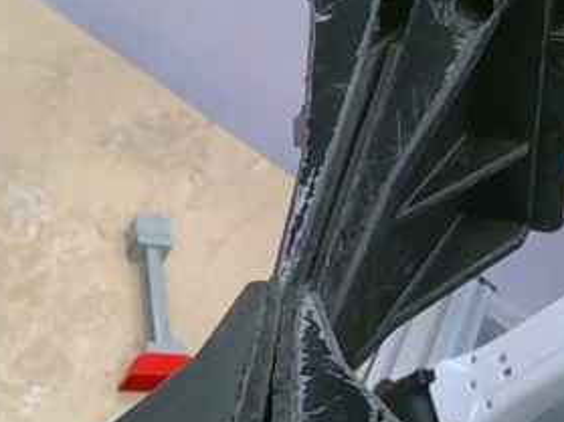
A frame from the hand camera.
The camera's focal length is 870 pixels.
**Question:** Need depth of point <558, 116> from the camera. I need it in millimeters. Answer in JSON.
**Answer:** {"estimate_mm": 196}

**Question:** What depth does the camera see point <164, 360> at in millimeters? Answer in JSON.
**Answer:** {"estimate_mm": 705}

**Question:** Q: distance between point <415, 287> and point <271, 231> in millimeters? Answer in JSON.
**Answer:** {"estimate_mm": 697}

